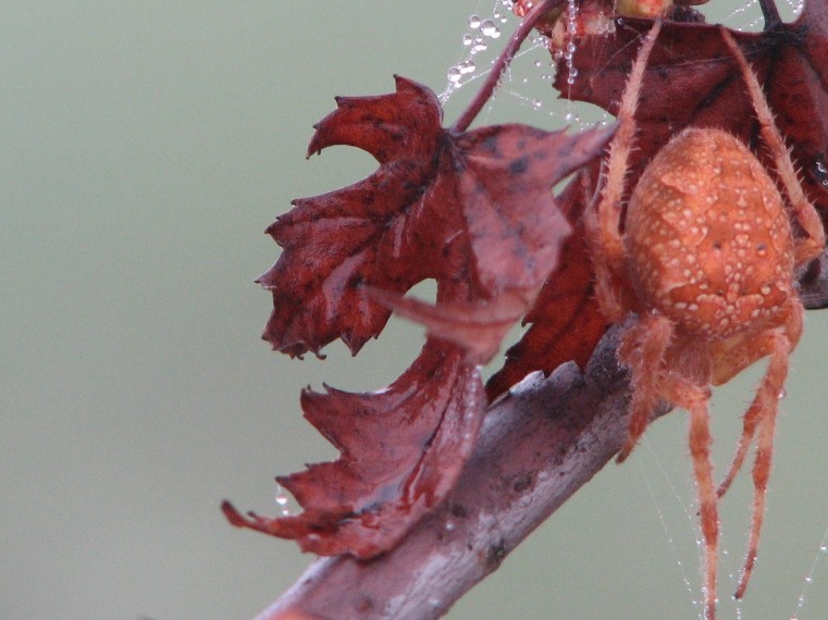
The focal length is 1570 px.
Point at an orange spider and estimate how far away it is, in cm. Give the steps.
Pixel: (705, 286)
Endpoints: (657, 21), (714, 617)
Apparent span = √((714 − 657)² + (617 − 21)²) = 599 px
Actual span ≈ 3.4 cm
Depth = focal length × actual span ÷ apparent span = 1570 × 3.4 ÷ 599 = 8.9 cm
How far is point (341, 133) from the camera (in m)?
0.094
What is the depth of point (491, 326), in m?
0.076
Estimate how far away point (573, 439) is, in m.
0.090
